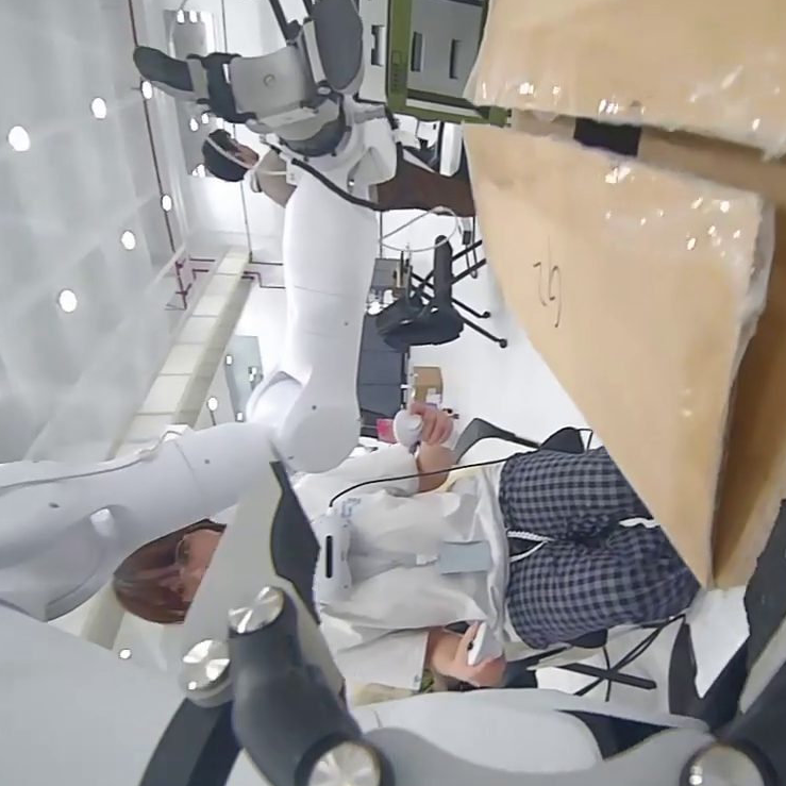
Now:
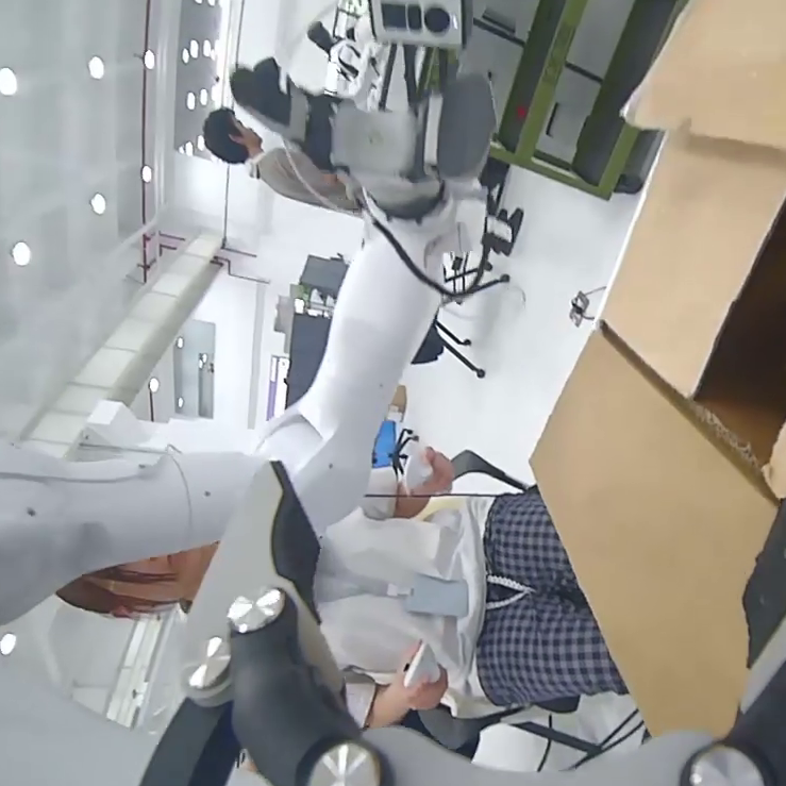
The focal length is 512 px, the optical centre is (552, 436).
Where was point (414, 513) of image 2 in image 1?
[436, 486]
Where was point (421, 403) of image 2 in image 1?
[456, 382]
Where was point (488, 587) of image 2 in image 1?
[509, 542]
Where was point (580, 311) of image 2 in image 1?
hidden
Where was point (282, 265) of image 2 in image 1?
hidden
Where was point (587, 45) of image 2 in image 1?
out of view
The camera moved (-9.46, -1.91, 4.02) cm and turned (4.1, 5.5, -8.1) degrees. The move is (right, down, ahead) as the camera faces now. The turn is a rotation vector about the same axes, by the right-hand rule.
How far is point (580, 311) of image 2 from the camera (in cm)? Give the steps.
Same point in image 1: hidden, so can't triangulate
Depth ≈ 205.5 cm
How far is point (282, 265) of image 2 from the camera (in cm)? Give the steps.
Same point in image 1: hidden, so can't triangulate
Depth ≈ 578.9 cm
